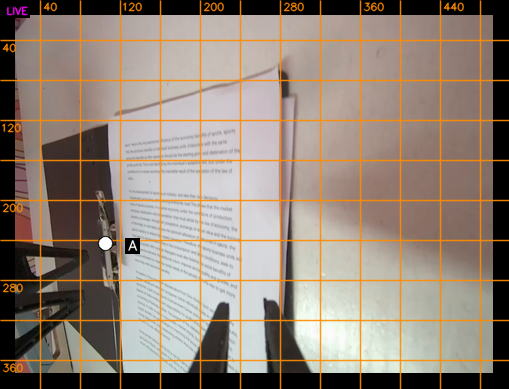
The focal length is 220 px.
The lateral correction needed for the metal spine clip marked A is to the left.
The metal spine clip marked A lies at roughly eleven inches from the camera.
